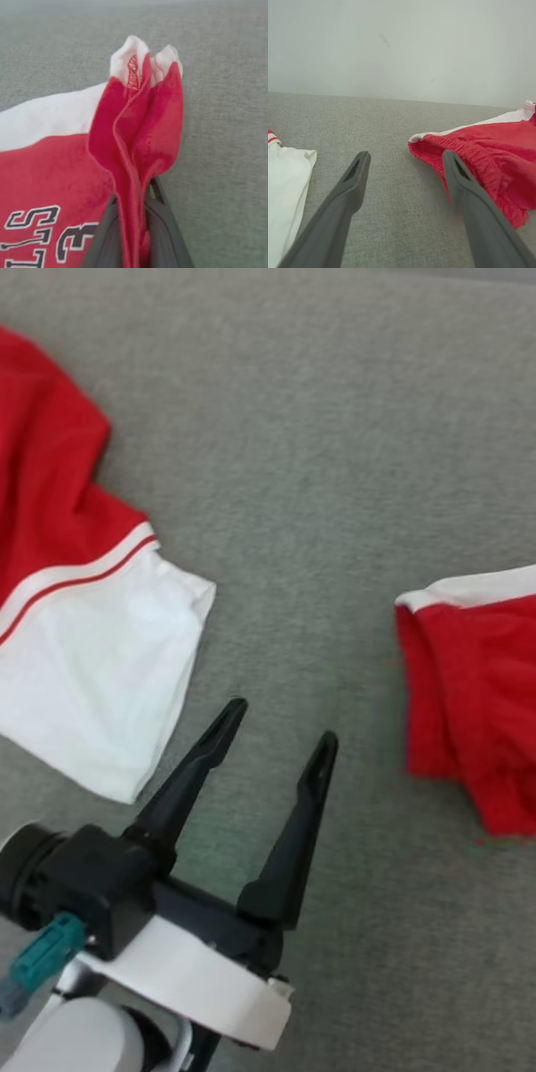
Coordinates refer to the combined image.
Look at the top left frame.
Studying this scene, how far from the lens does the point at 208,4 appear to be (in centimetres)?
15.7

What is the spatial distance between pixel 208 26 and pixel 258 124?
0.08 m

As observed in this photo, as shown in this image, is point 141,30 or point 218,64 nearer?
point 218,64

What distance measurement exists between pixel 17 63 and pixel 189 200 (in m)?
0.18

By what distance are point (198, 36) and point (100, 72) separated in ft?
0.23

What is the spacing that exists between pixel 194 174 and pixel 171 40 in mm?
96

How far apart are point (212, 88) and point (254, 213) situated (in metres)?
0.07

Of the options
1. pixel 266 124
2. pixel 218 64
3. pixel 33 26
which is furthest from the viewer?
pixel 33 26

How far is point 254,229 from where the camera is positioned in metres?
0.09

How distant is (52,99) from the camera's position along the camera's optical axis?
15.2 centimetres

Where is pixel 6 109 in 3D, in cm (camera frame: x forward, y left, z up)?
(16.7, 9.8, 1.9)

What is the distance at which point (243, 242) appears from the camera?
84 mm

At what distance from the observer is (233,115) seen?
111 millimetres

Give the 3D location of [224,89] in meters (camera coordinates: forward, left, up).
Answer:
(0.120, -0.051, 0.025)

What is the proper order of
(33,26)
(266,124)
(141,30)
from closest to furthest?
(266,124)
(141,30)
(33,26)

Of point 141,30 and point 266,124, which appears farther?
point 141,30

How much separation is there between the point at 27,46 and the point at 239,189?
210 mm

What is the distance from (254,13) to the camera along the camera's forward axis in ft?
0.46

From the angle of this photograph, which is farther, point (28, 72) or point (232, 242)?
point (28, 72)

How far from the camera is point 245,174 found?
96 millimetres

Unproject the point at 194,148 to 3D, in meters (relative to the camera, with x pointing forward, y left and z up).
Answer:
(0.109, -0.032, -0.008)

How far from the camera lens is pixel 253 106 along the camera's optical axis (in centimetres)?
11.0

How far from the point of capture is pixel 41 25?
0.21 meters
